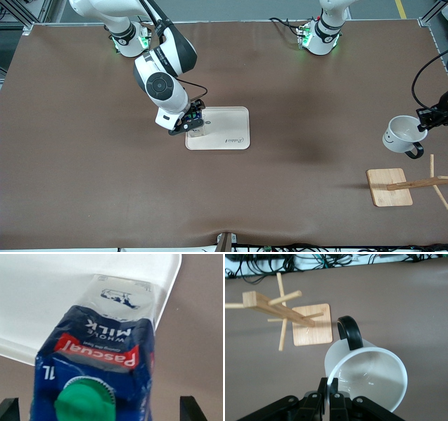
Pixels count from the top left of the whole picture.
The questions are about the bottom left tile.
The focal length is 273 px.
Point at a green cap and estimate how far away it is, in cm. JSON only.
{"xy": [83, 412], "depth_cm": 13.8}
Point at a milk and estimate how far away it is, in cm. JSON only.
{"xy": [94, 379], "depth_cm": 14.1}
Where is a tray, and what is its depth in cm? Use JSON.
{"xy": [45, 272], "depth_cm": 33.8}
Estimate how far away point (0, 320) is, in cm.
36.3
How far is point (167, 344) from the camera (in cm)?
36.0
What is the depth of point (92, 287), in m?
0.29
